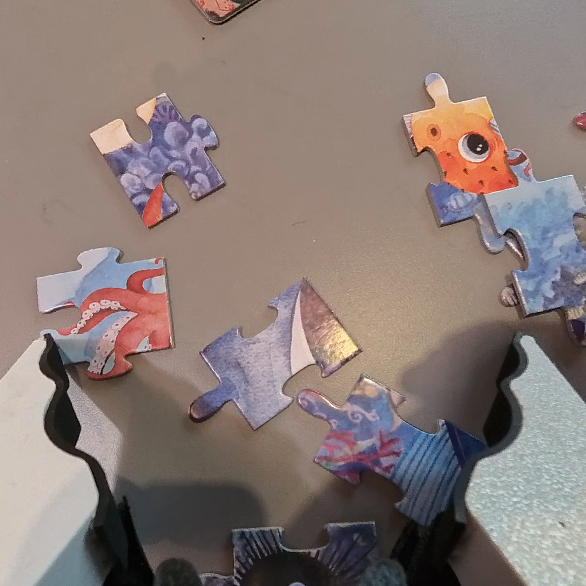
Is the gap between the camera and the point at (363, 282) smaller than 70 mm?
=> No
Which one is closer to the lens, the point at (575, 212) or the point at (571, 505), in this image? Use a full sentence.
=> In this photo, of the point at (575, 212) and the point at (571, 505), the one closer to the camera is the point at (571, 505).
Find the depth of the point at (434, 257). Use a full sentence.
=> Along the camera's viewing axis, the point at (434, 257) is 151 mm out.
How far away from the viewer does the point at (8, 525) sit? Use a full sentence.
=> The range from the camera to the point at (8, 525) is 59 mm.
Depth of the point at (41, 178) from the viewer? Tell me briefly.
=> The point at (41, 178) is at a depth of 160 mm.
